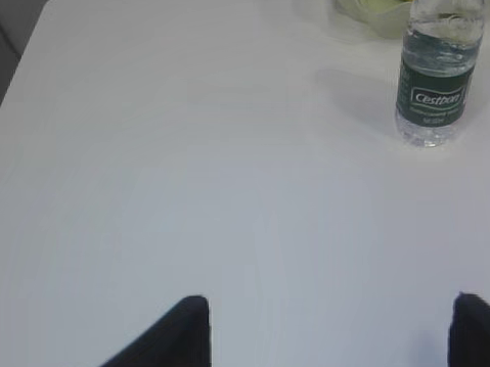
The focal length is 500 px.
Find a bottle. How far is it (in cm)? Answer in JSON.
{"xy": [446, 21], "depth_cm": 35.9}
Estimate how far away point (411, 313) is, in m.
0.352
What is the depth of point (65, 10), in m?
0.613
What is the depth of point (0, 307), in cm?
37.2
